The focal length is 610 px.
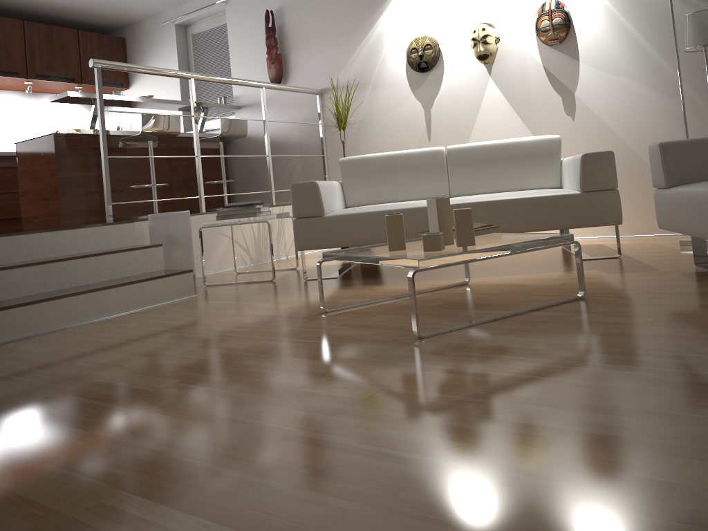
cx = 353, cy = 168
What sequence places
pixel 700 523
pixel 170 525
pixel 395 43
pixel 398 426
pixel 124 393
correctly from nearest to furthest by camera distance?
pixel 700 523, pixel 170 525, pixel 398 426, pixel 124 393, pixel 395 43

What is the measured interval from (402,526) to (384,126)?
4556mm

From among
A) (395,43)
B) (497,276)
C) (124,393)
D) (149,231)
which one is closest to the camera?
(124,393)

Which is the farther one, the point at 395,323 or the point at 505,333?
the point at 395,323

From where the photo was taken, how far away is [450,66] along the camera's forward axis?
16.3 feet

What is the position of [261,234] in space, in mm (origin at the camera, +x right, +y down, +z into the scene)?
(-750, 533, 4883)

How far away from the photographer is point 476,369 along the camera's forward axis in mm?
1561

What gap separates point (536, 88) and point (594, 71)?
0.43 m

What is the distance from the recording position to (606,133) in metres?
4.27

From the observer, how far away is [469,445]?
111 cm

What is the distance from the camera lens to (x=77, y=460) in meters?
1.22

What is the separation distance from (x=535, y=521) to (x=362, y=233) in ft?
8.33

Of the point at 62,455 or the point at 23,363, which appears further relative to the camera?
the point at 23,363

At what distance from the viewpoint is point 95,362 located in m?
2.04

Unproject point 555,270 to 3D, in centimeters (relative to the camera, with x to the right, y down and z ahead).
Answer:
(101, 51, 304)

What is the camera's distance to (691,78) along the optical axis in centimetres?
396

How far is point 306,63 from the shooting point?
583 cm

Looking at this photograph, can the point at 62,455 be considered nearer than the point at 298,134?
Yes

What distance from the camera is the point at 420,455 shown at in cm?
109

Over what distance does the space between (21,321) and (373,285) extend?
1621mm

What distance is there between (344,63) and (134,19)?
10.3 ft

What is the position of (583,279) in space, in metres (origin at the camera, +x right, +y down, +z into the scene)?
(0.88, 0.43, 2.32)

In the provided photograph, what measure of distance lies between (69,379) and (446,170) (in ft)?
8.63
